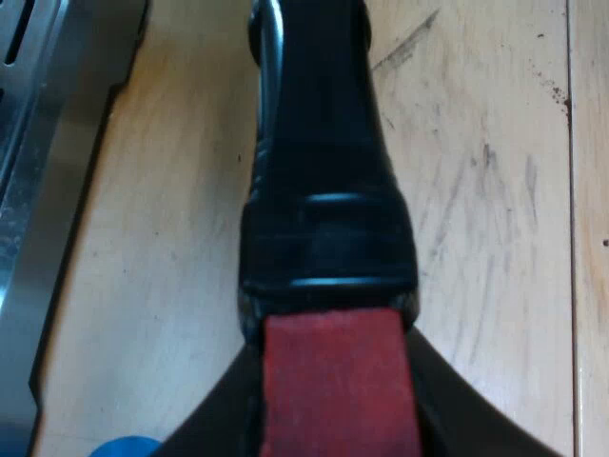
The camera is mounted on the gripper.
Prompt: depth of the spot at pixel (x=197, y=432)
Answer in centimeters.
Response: Roughly 7.2cm.

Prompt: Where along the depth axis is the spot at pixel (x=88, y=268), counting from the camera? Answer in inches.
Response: I'd estimate 11.5in.

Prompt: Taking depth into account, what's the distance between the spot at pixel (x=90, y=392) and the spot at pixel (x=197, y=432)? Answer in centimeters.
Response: That's roughly 22.0cm.

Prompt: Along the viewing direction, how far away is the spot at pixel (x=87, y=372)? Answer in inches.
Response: Depth: 10.7in.

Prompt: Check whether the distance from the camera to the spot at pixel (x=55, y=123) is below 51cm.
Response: Yes

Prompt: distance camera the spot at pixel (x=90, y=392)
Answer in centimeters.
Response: Depth: 26.9cm.

